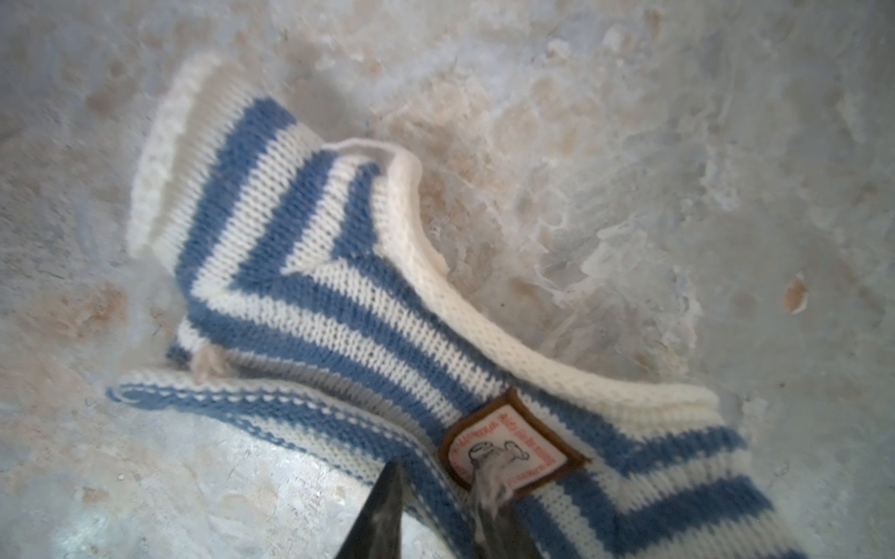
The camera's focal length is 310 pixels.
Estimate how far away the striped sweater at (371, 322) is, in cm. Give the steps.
True size ≈ 16.1 cm
Edge pixels: (131, 212), (771, 505)
Apparent size = √((771 − 131)² + (505 − 212)²) = 704 px
Depth = focal length × true size / apparent size = 310 × 16.1 / 704 = 7.1 cm
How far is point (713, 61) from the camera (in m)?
0.092
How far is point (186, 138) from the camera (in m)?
0.068
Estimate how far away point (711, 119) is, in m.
0.094
